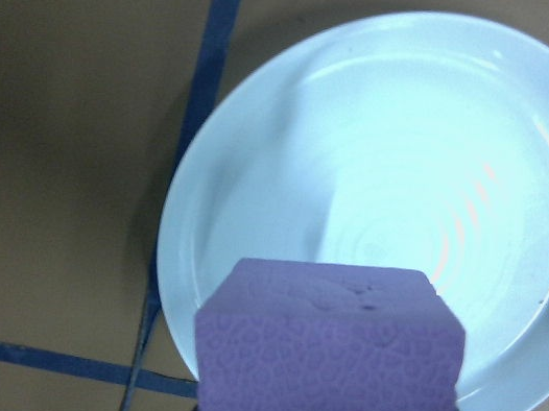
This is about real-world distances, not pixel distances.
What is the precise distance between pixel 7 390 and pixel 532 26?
0.273 m

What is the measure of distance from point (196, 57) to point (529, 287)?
0.565 ft

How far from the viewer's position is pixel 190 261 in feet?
0.660

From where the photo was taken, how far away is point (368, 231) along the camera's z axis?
20.3 cm

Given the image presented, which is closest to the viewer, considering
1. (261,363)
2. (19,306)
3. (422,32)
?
(261,363)

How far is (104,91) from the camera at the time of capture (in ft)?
0.616

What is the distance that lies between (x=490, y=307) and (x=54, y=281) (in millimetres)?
190

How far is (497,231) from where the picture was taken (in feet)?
0.672

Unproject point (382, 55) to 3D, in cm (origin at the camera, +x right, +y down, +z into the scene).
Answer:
(4.0, -5.6, 18.1)

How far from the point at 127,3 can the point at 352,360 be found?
0.148 meters

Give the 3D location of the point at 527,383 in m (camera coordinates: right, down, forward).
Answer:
(0.115, 0.081, 0.214)

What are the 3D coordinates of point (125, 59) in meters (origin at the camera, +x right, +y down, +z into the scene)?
(-0.056, -0.055, 0.184)

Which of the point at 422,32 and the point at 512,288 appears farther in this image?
the point at 512,288

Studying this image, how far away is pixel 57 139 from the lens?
0.193m

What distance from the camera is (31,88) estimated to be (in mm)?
188

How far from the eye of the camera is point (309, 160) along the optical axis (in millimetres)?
195

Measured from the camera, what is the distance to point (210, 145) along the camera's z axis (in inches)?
7.33

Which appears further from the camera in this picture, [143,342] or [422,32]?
[143,342]

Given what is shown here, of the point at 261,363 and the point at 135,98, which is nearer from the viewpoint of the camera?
the point at 261,363

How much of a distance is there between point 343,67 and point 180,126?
2.67 inches

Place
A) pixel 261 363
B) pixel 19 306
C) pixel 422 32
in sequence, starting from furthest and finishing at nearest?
pixel 19 306, pixel 422 32, pixel 261 363

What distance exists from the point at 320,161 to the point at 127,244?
3.45 inches

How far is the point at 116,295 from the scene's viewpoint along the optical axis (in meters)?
0.209
